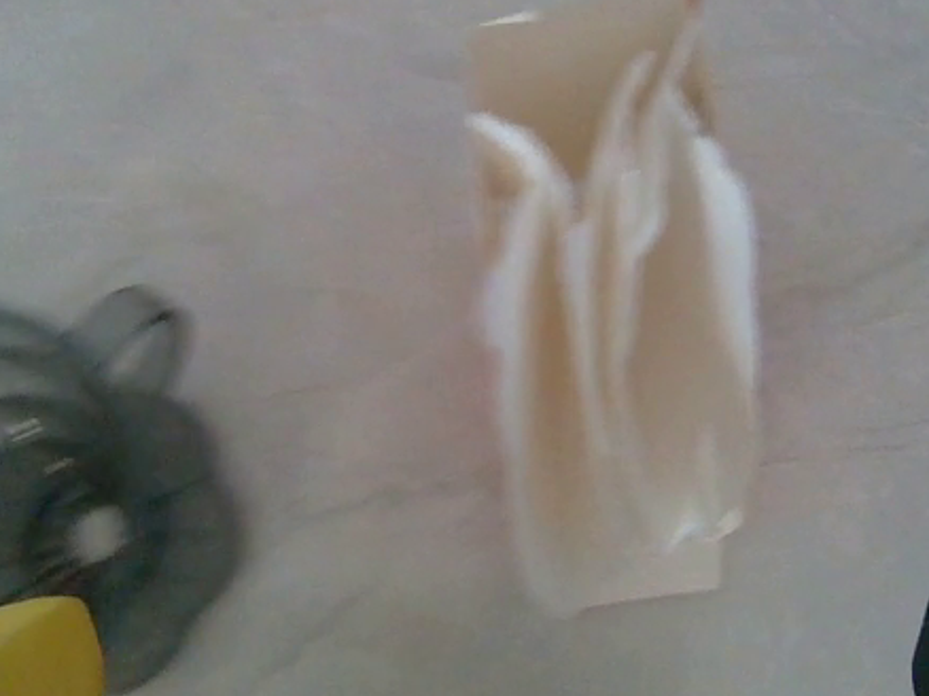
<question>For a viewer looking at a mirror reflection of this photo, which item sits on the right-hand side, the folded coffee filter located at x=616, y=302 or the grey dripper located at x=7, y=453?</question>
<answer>the grey dripper</answer>
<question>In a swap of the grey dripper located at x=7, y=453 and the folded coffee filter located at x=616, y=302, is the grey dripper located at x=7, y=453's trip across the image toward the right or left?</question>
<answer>right</answer>
